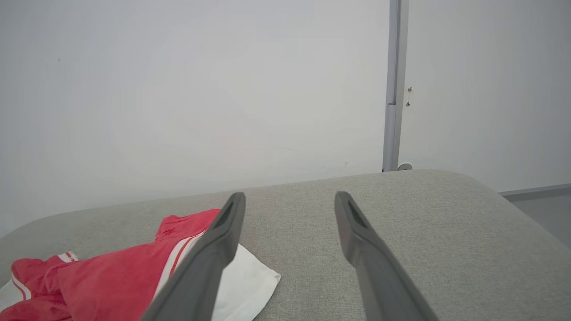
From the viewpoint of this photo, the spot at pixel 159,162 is 24.1 inches away.
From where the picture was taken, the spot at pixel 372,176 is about 17.8 inches away.
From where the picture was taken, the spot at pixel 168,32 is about 19.3 inches away.
